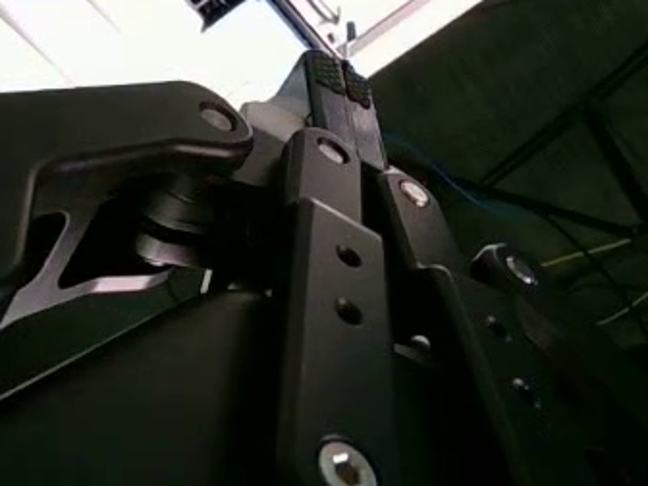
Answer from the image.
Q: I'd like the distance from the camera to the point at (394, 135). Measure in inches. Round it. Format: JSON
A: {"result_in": 54}
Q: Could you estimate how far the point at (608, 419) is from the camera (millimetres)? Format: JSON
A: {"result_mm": 103}
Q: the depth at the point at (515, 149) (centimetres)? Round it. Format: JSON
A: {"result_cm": 138}
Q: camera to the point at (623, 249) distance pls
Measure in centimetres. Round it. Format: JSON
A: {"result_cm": 154}
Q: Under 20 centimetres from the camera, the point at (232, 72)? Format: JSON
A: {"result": false}
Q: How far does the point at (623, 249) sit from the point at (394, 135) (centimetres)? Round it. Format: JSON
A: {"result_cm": 53}
